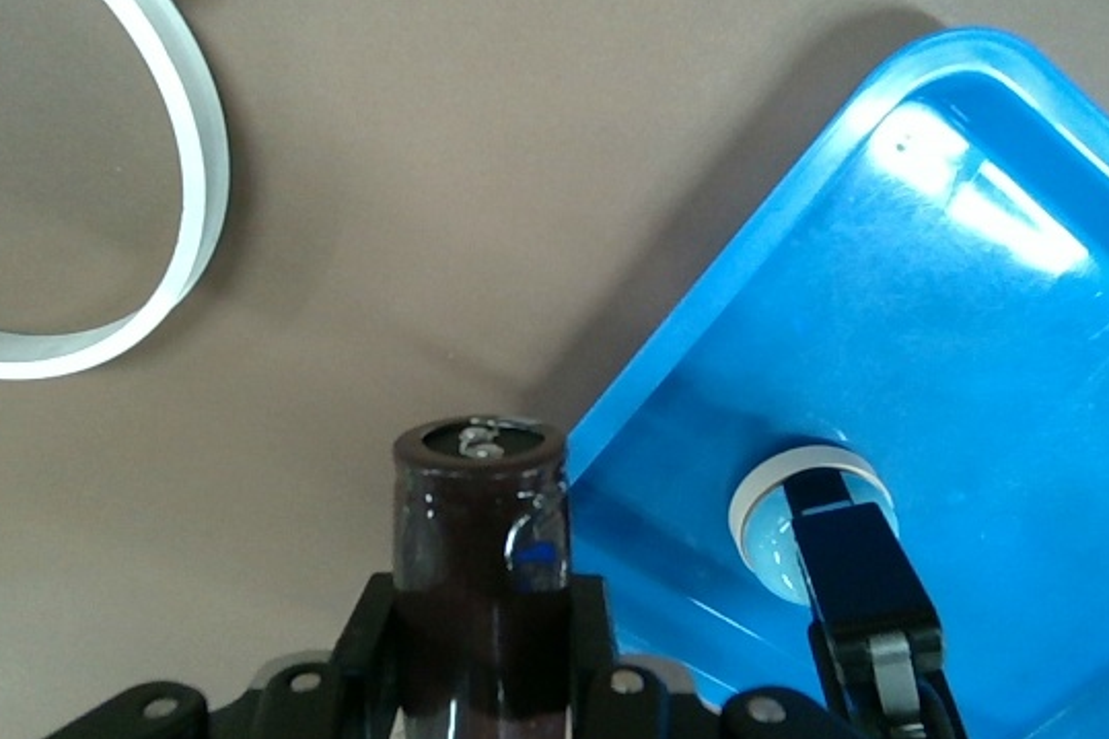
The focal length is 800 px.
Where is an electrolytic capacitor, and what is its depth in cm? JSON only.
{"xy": [472, 546], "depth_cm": 12.7}
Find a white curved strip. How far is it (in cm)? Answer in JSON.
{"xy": [198, 194], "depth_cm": 25.7}
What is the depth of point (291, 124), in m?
0.273
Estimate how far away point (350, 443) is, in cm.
32.6
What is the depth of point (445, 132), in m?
0.275
